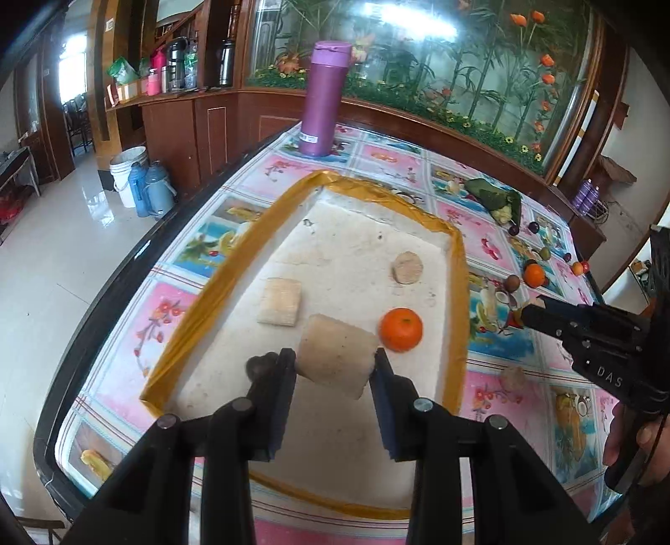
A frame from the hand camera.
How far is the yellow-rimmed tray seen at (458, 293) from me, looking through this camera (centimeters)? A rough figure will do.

About 22 centimeters from the camera.

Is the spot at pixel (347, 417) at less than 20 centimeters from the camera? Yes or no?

yes

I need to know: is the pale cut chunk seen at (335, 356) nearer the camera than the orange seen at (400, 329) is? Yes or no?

yes

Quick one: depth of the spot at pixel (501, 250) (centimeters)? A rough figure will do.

Looks like 34 centimeters.

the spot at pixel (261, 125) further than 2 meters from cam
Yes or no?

no

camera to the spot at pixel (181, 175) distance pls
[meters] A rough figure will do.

It's about 1.25 meters away.

